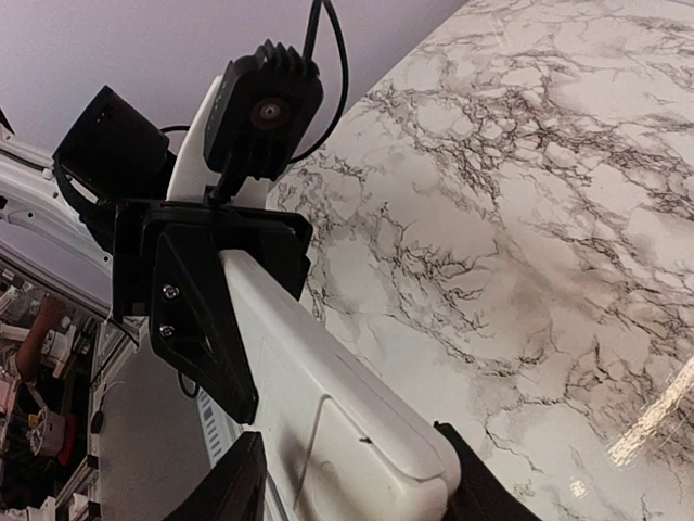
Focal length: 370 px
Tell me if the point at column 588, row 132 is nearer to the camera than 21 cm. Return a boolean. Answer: false
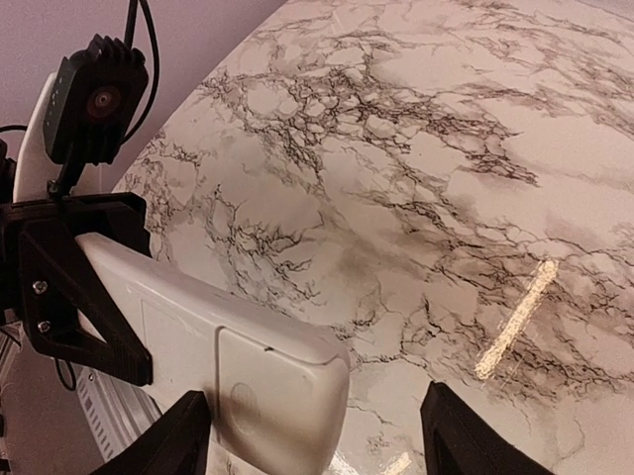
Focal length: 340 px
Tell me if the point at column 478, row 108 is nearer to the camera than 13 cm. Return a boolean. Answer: false
